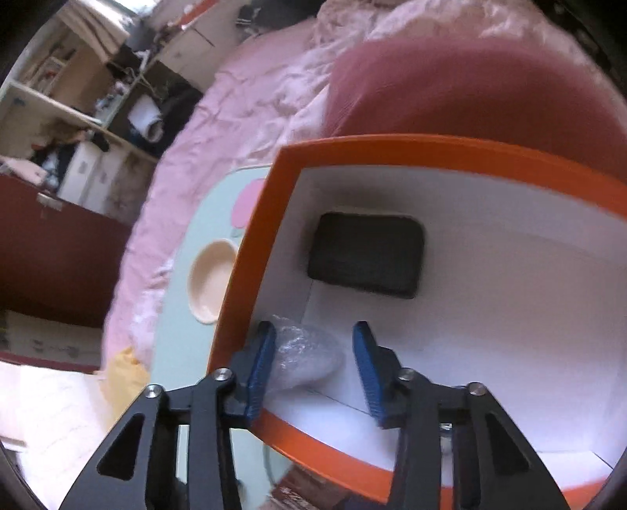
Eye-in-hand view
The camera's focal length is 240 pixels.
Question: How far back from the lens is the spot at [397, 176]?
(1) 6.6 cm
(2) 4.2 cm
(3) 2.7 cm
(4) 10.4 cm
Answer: (4) 10.4 cm

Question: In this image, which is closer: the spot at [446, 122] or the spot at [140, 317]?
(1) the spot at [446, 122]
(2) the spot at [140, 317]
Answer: (1) the spot at [446, 122]

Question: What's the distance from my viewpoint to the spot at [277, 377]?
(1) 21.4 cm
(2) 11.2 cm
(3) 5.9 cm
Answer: (2) 11.2 cm

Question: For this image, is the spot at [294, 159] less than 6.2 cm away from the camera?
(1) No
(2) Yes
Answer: (1) No

